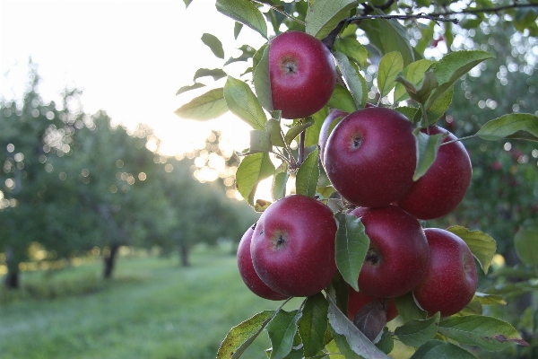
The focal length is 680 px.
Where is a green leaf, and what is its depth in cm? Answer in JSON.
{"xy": [481, 332], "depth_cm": 49.5}
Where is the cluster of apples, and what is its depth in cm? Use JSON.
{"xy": [372, 196], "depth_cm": 47.7}
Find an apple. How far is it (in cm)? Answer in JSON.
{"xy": [295, 246], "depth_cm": 47.3}
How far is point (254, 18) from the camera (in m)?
0.529
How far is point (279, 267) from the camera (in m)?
0.473
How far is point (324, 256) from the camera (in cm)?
47.5
